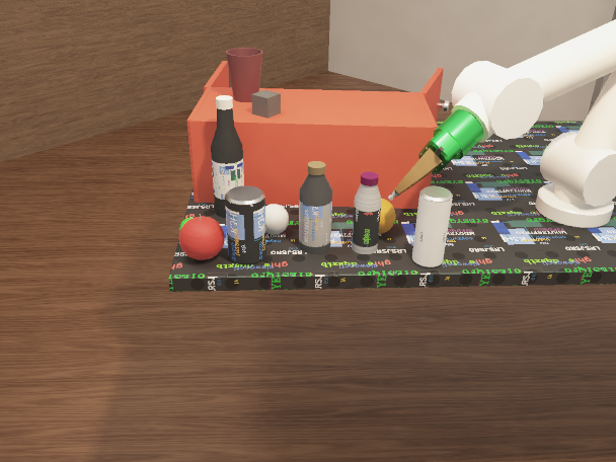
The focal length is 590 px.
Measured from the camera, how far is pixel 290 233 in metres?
1.11

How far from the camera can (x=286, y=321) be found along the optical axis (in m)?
2.00

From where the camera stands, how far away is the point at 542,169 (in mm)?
1193

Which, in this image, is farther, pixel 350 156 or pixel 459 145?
pixel 350 156

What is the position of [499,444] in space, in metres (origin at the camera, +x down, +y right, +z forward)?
(0.563, 0.507, 1.573)

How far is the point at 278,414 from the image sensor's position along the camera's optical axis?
1.65 metres

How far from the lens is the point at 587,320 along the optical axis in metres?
2.03

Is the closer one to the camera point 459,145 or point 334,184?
point 459,145

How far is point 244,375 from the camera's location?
5.837 feet

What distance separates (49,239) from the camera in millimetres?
2437

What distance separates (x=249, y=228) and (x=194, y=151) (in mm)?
268

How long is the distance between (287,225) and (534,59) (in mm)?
526

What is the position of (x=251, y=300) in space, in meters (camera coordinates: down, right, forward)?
(0.245, -0.199, 2.101)

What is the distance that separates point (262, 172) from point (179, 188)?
69.57 inches

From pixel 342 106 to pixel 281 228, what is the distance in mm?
309

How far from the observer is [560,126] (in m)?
1.65

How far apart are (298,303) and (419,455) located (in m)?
0.72

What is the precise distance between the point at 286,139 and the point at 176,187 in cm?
182.9

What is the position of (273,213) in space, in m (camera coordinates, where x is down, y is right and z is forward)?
(-0.032, -0.063, 1.075)

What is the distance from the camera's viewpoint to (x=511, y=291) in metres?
2.17

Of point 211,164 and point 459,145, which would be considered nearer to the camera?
point 459,145
